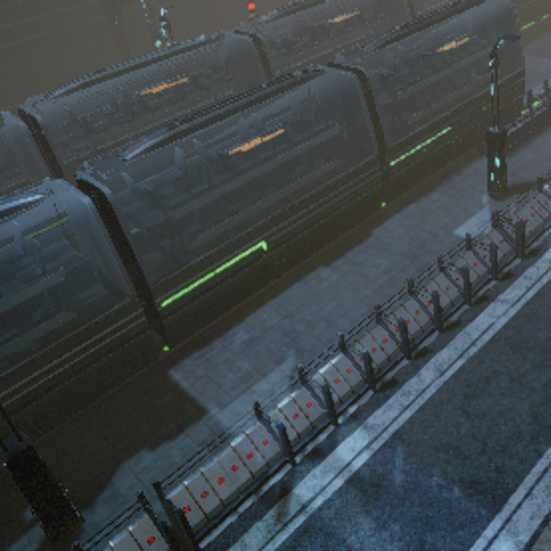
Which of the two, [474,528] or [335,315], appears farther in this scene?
[335,315]

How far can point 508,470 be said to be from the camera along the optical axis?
12.9 metres

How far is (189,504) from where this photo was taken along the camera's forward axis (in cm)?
1378

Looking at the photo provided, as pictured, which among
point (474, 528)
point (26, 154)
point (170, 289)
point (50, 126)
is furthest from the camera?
point (50, 126)

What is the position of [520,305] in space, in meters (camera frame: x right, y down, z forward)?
(6.46, 0.79, 16.18)

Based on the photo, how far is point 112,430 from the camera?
1657cm

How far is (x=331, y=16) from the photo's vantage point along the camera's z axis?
27024mm

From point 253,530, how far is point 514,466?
17.1 feet

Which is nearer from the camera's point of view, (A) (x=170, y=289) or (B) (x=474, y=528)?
(B) (x=474, y=528)

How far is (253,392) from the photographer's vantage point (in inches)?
642

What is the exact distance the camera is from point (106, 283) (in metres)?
18.7

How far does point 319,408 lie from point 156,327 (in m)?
5.56

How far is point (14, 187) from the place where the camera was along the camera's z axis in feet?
77.0

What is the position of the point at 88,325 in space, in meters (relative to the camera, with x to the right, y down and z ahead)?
(-4.06, 0.96, 16.21)

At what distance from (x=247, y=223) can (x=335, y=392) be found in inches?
226

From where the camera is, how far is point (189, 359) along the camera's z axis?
1780cm

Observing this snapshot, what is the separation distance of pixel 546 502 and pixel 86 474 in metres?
9.70

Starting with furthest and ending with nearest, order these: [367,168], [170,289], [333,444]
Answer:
[367,168] > [170,289] > [333,444]

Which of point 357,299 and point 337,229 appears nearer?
point 357,299

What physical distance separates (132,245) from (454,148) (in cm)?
1213

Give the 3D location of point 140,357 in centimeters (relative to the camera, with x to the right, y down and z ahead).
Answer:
(-318, 187, 1768)

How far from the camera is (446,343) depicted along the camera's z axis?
52.1 ft

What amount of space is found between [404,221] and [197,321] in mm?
7037
